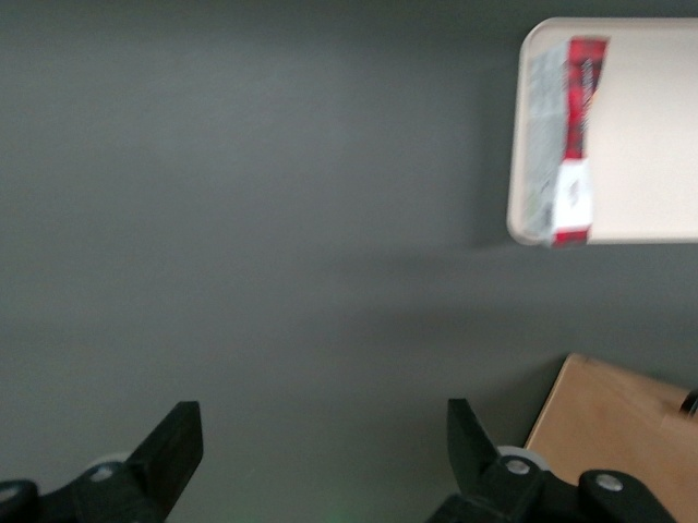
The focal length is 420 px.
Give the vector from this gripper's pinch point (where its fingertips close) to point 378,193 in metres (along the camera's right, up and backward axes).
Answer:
(0.046, 0.146, -0.376)

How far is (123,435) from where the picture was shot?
60.5 cm

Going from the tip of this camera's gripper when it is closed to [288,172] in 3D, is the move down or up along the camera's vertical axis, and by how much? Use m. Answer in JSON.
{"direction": "up", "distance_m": 0.171}

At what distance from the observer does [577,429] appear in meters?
0.543

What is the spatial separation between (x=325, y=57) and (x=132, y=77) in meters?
0.228

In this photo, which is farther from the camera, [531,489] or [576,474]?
[576,474]

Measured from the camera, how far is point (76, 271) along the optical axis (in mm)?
546

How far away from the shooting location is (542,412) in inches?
24.51

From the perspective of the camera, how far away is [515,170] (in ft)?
1.771

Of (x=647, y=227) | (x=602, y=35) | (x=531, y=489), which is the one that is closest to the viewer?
(x=531, y=489)

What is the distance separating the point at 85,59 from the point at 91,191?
151 mm

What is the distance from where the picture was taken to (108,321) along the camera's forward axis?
0.564 m

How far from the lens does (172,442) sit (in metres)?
0.125

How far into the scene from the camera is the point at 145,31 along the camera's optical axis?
48.3 cm

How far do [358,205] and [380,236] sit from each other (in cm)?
5.0

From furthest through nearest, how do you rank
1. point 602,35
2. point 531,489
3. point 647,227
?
point 647,227, point 602,35, point 531,489

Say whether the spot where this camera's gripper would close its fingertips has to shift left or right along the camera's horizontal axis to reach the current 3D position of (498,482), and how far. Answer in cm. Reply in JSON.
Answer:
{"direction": "right", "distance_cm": 4.6}

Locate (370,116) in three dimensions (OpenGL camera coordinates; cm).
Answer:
(2.2, 18.5, -51.6)

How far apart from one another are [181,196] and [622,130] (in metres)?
0.552

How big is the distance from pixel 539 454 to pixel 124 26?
76.3 centimetres

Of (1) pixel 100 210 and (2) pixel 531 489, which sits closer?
(2) pixel 531 489

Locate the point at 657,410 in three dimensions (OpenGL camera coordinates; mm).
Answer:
(324, -152, -447)

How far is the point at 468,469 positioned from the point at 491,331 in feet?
1.648

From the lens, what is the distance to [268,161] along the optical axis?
0.524 metres

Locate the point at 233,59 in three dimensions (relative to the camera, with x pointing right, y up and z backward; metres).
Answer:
(-0.139, 0.244, -0.494)

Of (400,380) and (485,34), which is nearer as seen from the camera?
(485,34)

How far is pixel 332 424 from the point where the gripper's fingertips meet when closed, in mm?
486
